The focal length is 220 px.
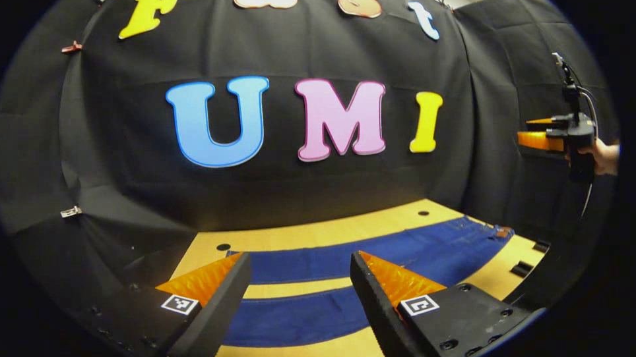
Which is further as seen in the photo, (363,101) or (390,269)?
(363,101)

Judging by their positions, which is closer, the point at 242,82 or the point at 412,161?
the point at 242,82

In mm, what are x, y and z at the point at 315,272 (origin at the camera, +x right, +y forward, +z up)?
(-4, 542, -301)

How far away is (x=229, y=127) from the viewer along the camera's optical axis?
578 mm

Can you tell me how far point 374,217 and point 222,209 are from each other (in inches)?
23.51

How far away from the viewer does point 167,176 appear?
576 millimetres

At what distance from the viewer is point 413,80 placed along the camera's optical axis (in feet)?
2.29

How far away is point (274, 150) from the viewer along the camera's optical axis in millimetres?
653

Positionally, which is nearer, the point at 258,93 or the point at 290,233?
the point at 258,93

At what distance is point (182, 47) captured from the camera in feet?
1.44

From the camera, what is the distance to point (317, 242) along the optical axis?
699mm

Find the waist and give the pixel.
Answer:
[477, 233]

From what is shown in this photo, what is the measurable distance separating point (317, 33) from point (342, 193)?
26.15 inches

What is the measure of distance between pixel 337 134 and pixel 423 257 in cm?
52.9

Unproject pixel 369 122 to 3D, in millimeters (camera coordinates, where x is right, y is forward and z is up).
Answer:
(185, 703, 219)

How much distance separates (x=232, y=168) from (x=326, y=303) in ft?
1.74

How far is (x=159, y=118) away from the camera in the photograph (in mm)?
497

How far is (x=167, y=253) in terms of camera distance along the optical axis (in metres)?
0.64
